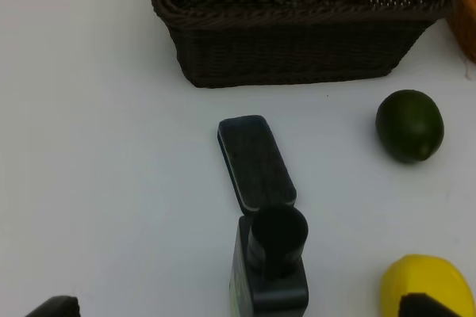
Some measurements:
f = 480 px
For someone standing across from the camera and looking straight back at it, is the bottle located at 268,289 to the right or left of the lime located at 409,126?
right
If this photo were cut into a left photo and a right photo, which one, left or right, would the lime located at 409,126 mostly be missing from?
left
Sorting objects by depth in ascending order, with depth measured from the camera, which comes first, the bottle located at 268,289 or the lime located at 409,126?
the bottle
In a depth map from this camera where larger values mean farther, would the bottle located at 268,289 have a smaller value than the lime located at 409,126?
yes
